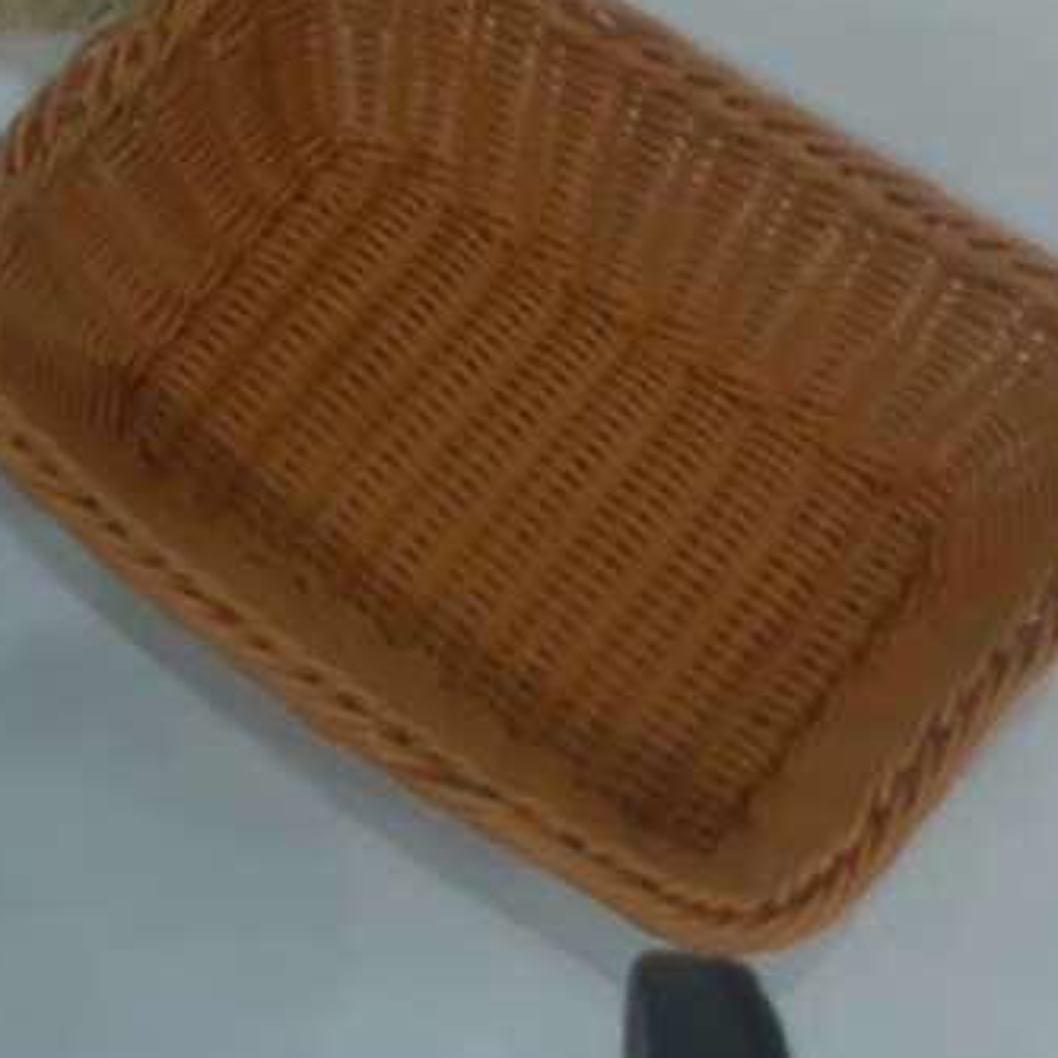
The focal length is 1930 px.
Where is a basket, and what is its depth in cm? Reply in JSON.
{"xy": [608, 443], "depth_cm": 56.0}
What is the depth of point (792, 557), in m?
0.542
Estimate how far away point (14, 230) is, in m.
0.521
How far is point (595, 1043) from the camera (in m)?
0.513
